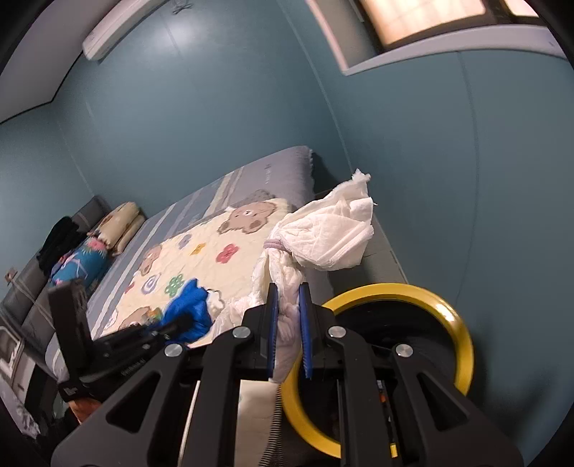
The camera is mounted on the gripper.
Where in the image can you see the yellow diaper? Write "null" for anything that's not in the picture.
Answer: null
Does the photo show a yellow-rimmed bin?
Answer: yep
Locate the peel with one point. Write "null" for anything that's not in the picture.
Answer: null
